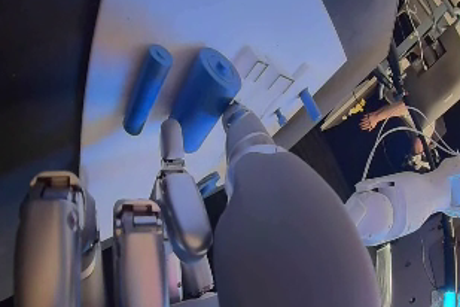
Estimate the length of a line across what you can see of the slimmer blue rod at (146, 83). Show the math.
True size ≈ 4.8 cm
Endpoints: (126, 130), (163, 47)
Size in pixels = √((163 − 126)² + (130 − 47)²) = 91 px
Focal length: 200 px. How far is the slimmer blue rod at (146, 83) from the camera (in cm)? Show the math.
Distance = focal length × true size / size in pixels = 200 × 4.8 / 91 = 10.5 cm
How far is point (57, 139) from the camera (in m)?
0.104
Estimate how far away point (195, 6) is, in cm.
9.1
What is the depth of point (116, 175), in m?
0.177
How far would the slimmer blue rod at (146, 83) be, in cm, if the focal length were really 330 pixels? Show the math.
Distance = focal length × true size / size in pixels = 330 × 4.8 / 91 = 17.4 cm
